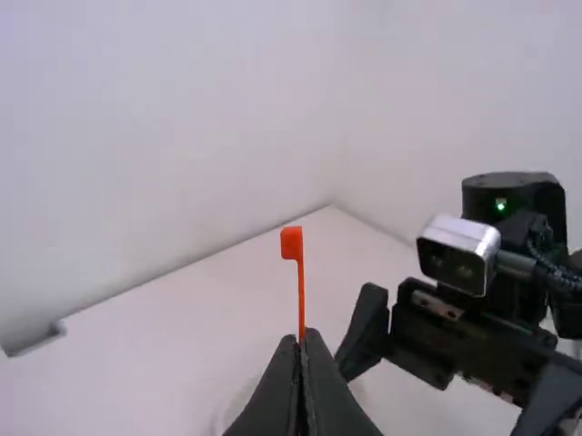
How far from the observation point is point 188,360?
49.1cm

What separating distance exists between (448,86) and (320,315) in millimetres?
608

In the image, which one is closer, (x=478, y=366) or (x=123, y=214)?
(x=478, y=366)

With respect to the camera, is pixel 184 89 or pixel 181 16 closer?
pixel 181 16

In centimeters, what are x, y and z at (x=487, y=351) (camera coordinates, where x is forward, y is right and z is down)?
(22.5, 12.1, 8.4)

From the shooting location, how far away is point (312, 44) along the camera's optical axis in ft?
2.34

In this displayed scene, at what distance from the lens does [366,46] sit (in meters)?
0.89

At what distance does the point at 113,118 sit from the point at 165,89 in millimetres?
86

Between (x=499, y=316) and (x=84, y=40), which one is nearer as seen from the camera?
(x=499, y=316)

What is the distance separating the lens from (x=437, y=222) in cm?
21.8

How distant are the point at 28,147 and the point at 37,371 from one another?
10.42 inches

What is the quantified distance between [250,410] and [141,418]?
1.431 feet

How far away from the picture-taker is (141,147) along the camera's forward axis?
506 mm

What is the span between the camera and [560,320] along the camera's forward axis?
0.799 feet

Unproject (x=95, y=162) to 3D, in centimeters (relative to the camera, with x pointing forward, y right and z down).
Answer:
(46.1, -26.5, -7.8)

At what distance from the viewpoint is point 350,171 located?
1039mm

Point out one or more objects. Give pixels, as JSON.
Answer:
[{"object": "single red cable tie", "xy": [300, 292]}]

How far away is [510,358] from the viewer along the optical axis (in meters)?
0.22
